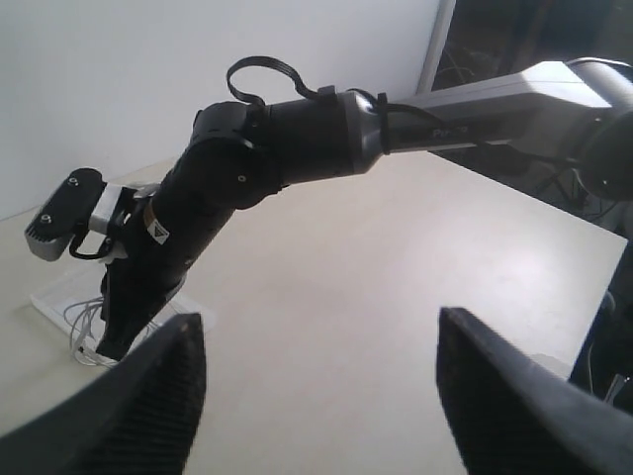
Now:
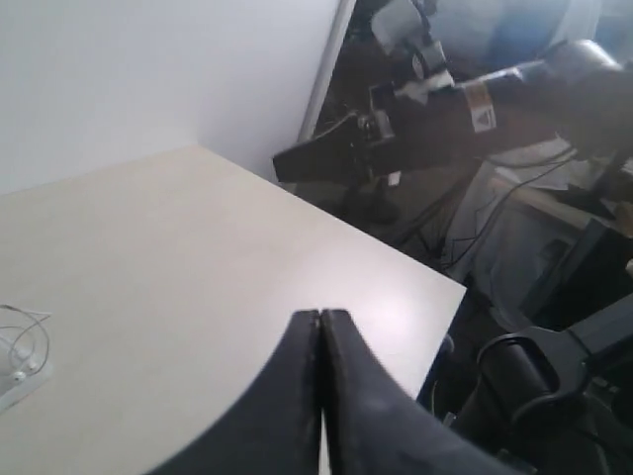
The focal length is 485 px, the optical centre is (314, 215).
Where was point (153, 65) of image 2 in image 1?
[275, 30]
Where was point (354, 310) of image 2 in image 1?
[495, 268]
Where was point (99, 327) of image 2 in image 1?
[250, 285]
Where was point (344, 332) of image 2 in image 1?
on the gripper
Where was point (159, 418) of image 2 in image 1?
[312, 370]
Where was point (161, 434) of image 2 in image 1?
[316, 385]
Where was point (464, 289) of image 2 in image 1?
[625, 241]
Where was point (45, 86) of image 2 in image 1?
[182, 63]
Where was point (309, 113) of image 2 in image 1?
[428, 61]
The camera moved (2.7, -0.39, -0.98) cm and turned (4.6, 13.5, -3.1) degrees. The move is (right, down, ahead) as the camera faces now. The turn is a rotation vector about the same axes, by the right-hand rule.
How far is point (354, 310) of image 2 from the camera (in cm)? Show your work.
In image 1: (495, 268)
Lens distortion: small
Corrected for the turn = (495, 268) rotated by (-4.6, -13.5, 3.1) degrees = (371, 310)
Shift in x = 371 - 354 = 17 px
Pixels from centre = 371 - 314 = 57 px
Depth = (focal length * move right - pixels from centre * move ahead) / shift = (485 * 2.7 - 57 * (-0.98)) / 17 = (1309.5 - (-55.86)) / 17 = 1365.36 / 17 = 80.3 cm
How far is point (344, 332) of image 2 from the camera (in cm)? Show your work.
In image 1: it moves with the camera, so can't triangulate
Estimated depth ~ 10.2 cm
